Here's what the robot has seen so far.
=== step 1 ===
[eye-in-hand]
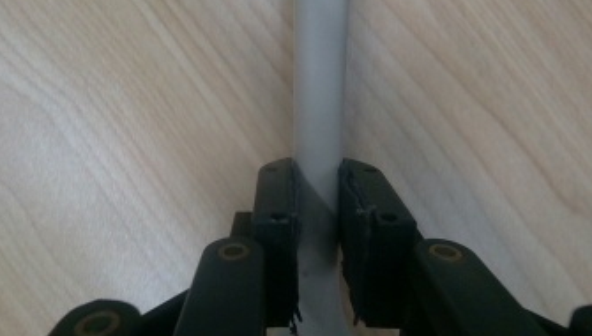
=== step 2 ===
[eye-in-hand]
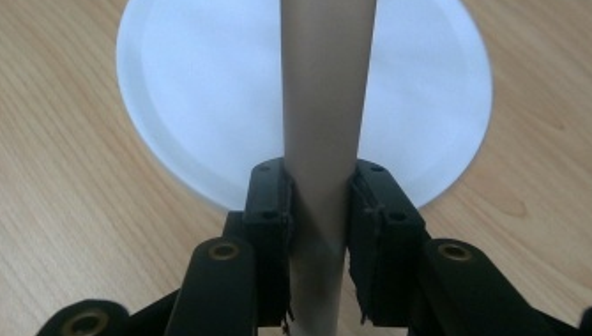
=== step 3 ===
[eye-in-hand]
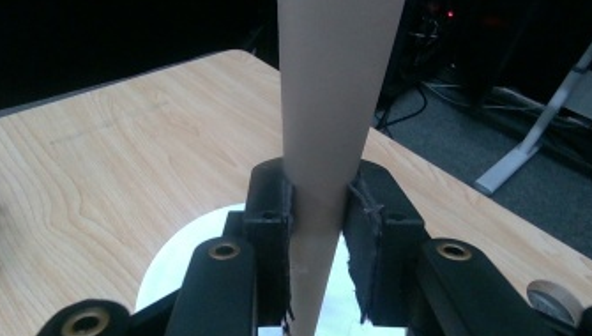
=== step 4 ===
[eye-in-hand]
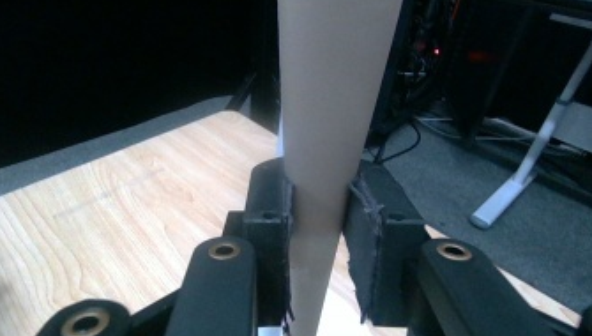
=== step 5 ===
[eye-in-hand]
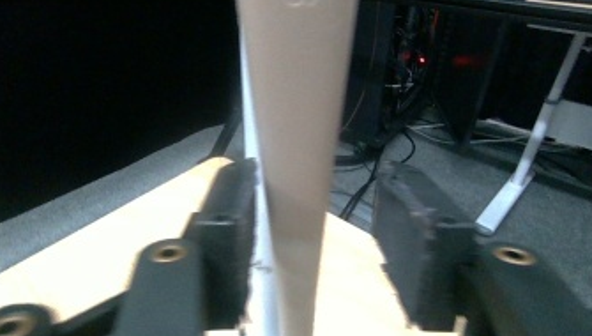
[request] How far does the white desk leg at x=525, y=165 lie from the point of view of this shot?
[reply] 1466 millimeters.
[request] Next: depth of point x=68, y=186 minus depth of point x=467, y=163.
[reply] -253 millimeters.
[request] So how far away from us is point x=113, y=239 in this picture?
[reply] 515 millimeters.
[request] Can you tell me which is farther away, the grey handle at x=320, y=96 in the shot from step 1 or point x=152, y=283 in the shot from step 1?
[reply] Point x=152, y=283 in the shot from step 1.
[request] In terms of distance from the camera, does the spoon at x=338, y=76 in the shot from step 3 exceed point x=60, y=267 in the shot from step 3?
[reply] No.
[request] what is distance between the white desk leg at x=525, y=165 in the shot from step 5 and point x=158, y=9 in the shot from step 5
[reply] 1495 millimeters.
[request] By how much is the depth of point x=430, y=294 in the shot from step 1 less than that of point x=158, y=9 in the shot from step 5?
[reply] 1363 millimeters.
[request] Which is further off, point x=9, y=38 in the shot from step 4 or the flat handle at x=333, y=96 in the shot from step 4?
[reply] Point x=9, y=38 in the shot from step 4.
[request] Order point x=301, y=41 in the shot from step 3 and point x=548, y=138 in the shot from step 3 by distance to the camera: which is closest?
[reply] Point x=301, y=41 in the shot from step 3.
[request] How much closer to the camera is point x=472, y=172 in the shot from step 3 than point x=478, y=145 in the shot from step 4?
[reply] 340 millimeters.
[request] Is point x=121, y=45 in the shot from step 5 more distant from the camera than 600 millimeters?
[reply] Yes.
